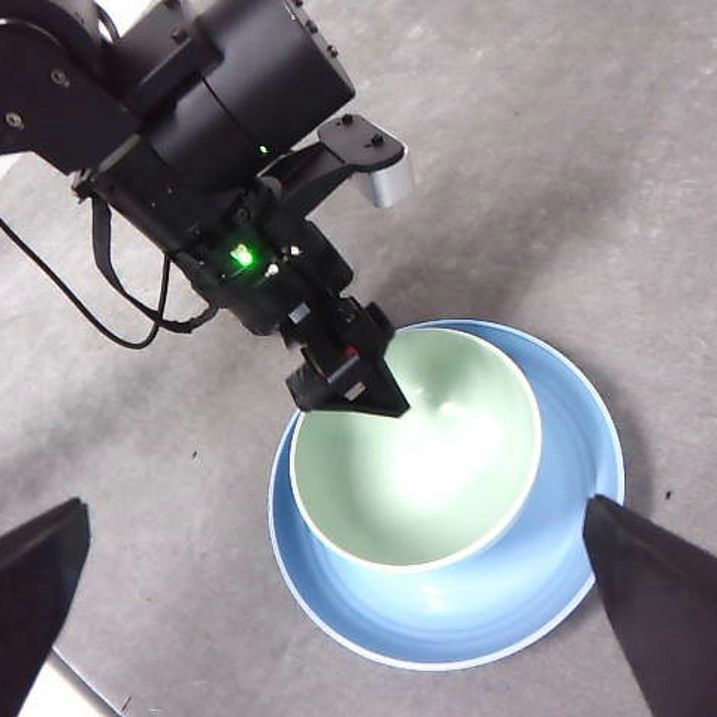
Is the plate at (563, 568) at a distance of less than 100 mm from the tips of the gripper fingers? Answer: No.
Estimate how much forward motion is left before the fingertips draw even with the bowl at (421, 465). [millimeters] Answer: 242 mm.
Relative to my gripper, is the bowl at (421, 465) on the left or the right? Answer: Right.
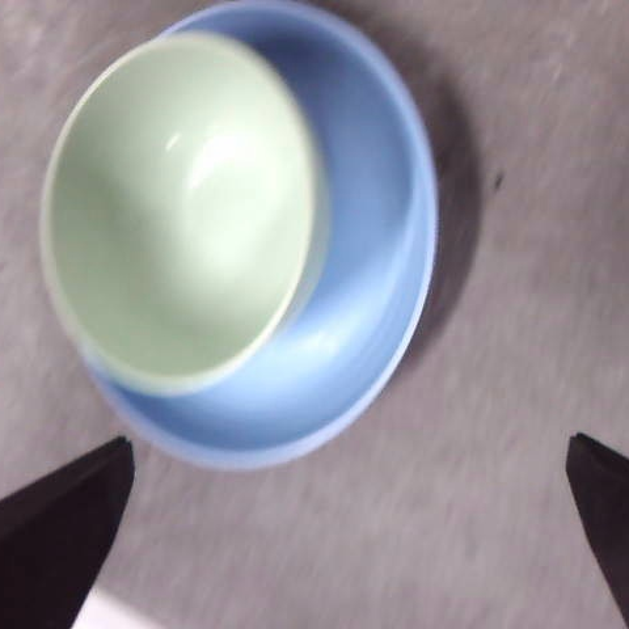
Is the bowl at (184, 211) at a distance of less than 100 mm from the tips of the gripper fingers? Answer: No.
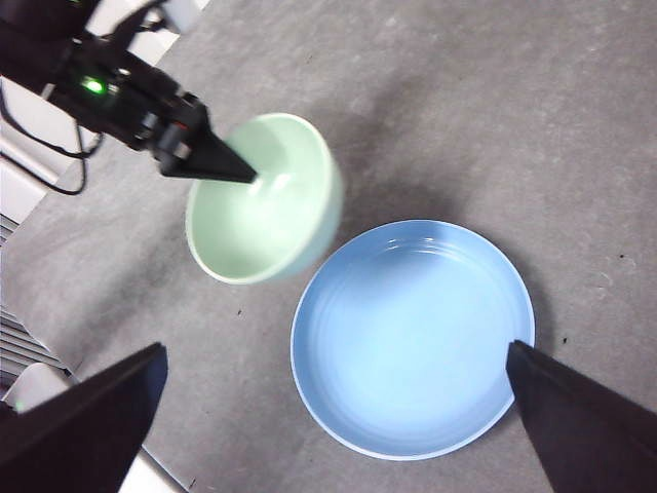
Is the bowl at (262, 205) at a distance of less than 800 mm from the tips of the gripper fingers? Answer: Yes.
